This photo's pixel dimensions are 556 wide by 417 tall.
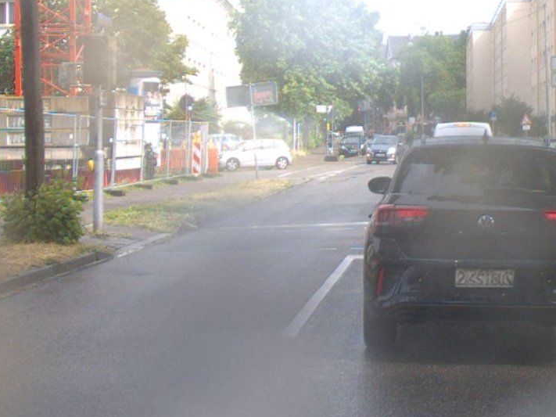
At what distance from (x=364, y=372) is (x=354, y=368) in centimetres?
9

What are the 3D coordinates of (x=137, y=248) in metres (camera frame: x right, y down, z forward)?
(-2.12, 0.57, 19.92)

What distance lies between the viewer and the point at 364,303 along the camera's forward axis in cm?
861

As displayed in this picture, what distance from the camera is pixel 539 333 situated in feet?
27.9

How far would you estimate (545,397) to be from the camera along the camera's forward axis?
8201 mm

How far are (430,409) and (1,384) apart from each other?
112 inches

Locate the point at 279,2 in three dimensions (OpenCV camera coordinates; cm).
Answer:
(7, -1220, 7917)

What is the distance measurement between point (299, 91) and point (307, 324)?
225 ft

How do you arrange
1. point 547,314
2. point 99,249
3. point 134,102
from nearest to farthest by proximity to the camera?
point 547,314 → point 99,249 → point 134,102

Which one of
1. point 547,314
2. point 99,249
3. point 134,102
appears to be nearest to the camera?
point 547,314

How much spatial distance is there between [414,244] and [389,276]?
27 centimetres

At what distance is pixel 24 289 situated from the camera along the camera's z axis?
48.4ft

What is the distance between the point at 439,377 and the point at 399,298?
1.94ft

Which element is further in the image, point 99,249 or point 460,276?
point 99,249

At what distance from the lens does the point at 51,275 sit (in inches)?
613

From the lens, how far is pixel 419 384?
27.4 feet

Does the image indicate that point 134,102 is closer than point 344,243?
No

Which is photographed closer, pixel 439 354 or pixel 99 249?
pixel 439 354

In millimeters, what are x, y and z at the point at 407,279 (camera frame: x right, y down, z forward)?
(889, 468, 8673)

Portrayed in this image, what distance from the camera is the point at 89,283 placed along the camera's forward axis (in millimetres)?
15097

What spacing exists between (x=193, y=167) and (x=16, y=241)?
2794 cm

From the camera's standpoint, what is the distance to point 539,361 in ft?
28.2

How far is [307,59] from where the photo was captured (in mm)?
79485
